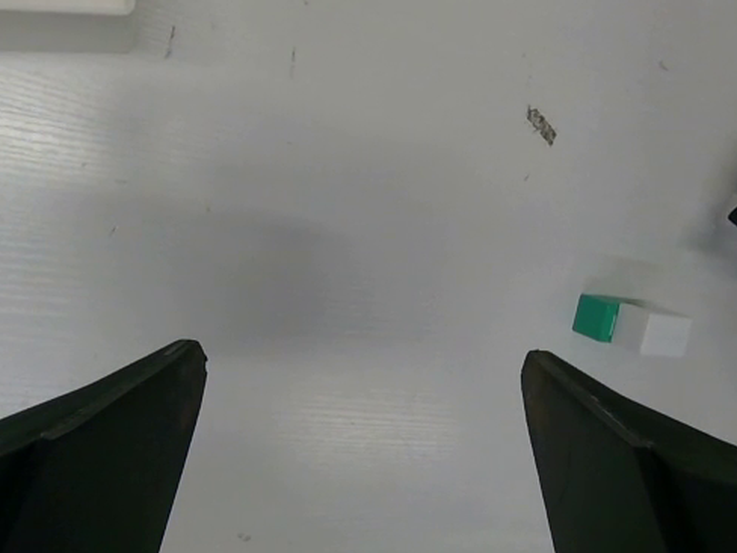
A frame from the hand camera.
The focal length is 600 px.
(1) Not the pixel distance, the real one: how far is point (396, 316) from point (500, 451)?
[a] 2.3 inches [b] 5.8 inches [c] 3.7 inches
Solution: [b] 5.8 inches
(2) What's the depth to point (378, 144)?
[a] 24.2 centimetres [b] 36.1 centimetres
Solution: [b] 36.1 centimetres
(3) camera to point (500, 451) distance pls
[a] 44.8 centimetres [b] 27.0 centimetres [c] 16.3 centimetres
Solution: [a] 44.8 centimetres
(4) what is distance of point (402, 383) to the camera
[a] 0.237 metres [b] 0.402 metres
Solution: [b] 0.402 metres
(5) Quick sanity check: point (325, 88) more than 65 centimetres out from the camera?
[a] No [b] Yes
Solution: [a] No
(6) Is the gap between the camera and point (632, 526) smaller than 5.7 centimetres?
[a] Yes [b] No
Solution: [b] No
